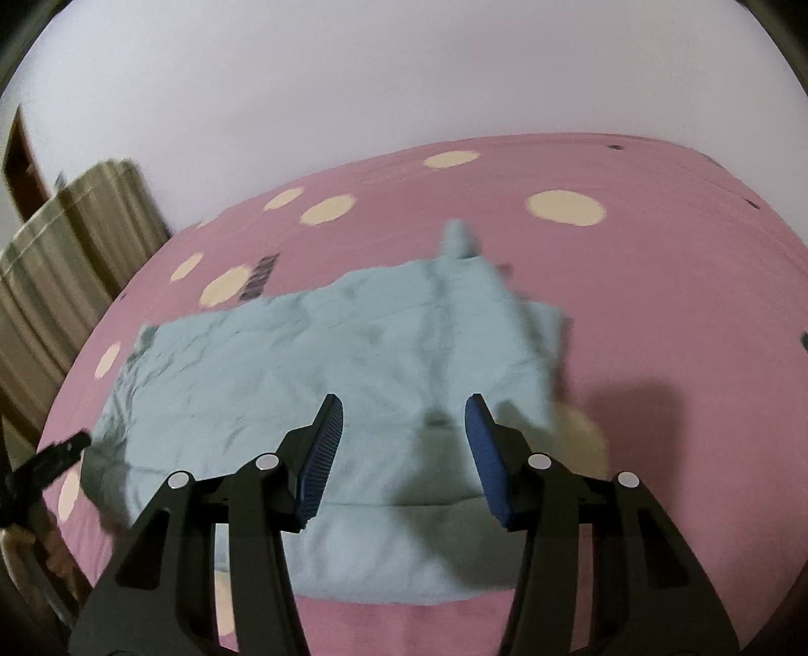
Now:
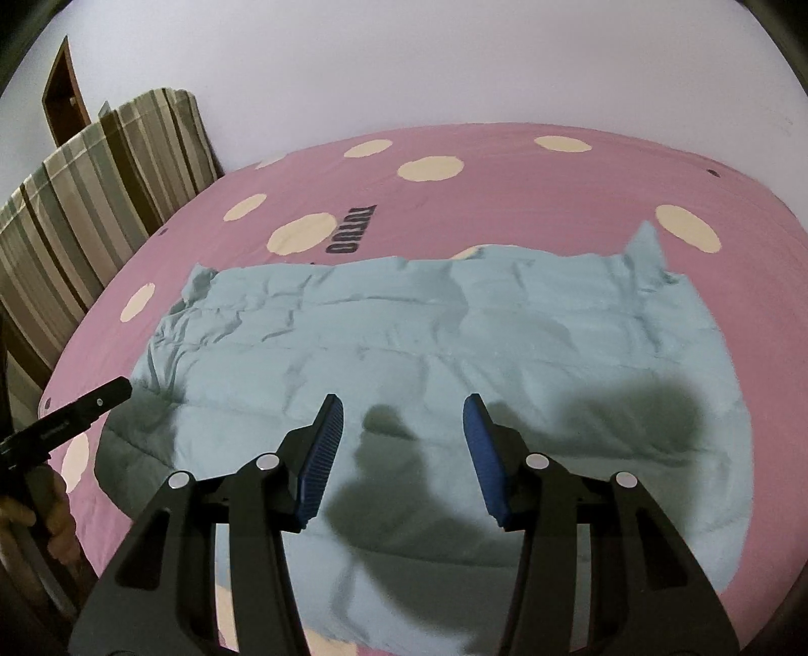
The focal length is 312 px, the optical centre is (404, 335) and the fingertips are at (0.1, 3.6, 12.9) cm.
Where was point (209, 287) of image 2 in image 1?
[153, 339]
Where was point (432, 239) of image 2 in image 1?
[314, 276]
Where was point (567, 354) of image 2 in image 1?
[375, 350]
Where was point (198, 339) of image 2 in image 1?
[145, 378]
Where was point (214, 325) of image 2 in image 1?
[155, 366]
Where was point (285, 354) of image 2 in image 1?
[197, 381]
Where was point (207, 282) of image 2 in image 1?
[151, 336]
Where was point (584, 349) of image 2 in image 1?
[391, 343]
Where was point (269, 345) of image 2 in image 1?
[188, 375]
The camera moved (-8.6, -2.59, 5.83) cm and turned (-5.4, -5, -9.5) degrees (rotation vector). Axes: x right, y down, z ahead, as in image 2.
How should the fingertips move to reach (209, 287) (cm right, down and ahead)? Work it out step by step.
Match in image 1: (153, 339)
Lens distortion: too large to triangulate
Depth ≈ 27.0 cm
Right of the camera ≈ -19.8 cm
Down from the camera ≈ -4.9 cm
From the fingertips = (right, down, depth) − fingertips = (-19.8, -4.9, 27.0) − (0.1, 3.6, 12.9) = (-19.9, -8.5, 14.1) cm
Would closing now pinch that exact spot? no
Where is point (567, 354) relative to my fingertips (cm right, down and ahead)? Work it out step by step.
Match in image 1: (375, 350)
Lens distortion: too large to triangulate
Depth ≈ 15.8 cm
Right of the camera ≈ 9.2 cm
Down from the camera ≈ 1.1 cm
From the fingertips = (right, down, depth) − fingertips = (9.2, 1.1, 15.8) − (0.1, 3.6, 12.9) = (9.1, -2.5, 2.9) cm
Would closing now pinch that exact spot? no
